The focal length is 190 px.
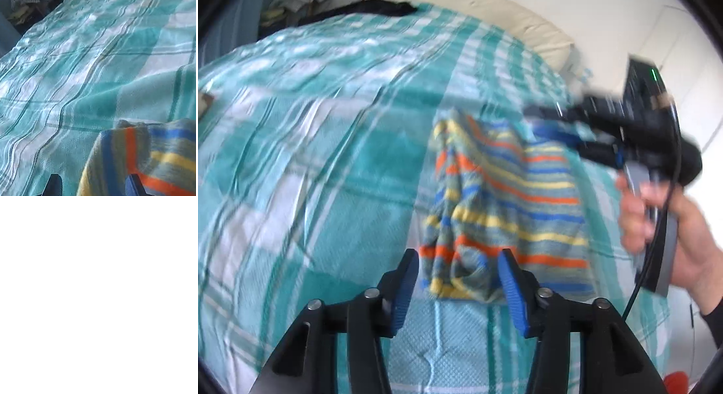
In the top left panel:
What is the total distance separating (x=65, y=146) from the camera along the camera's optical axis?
0.883 ft

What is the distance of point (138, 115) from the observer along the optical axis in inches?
9.33

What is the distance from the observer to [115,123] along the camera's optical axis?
0.251m

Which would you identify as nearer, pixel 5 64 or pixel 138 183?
pixel 138 183

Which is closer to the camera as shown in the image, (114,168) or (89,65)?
(114,168)

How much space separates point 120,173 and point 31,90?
1.133 ft

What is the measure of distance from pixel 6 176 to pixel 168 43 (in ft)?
1.210

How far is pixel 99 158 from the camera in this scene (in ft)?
0.619

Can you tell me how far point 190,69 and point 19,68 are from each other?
1.982 ft

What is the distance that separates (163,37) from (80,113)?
215mm

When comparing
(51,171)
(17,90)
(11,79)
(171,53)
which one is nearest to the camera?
(51,171)

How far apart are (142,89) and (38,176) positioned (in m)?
0.189

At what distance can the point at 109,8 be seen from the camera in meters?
0.642

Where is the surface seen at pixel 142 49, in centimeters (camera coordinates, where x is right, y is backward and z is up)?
(8.2, -34.6, 9.3)

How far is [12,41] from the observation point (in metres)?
1.740

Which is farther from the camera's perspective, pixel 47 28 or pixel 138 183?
pixel 47 28

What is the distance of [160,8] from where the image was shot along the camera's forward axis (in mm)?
466

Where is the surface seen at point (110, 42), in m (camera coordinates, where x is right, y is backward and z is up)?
(0.029, -0.426, 0.126)

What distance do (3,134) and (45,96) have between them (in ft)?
0.408

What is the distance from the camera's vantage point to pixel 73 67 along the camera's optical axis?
1.403 ft

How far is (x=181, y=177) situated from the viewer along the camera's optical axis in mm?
159

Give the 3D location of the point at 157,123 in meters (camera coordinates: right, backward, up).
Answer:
(0.069, -0.216, -0.028)

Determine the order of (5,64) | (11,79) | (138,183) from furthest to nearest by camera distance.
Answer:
1. (5,64)
2. (11,79)
3. (138,183)
